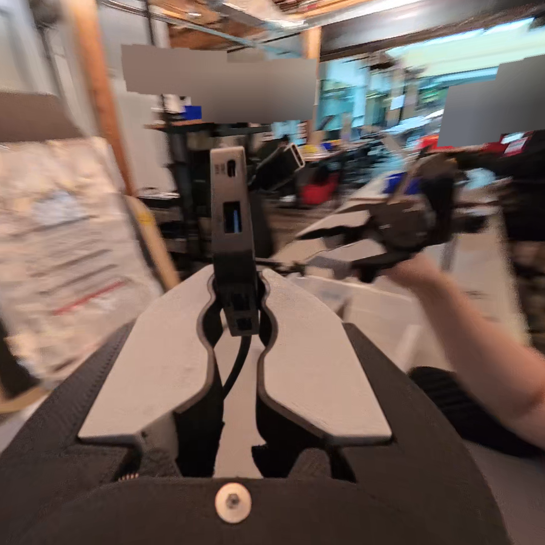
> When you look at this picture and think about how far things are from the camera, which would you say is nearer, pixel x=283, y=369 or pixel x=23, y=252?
pixel x=283, y=369
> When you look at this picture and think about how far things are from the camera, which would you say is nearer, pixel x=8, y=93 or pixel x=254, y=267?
pixel x=254, y=267
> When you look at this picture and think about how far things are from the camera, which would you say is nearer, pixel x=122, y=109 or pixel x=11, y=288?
pixel x=11, y=288
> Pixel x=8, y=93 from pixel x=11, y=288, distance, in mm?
327 mm
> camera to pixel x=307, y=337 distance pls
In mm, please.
89 mm
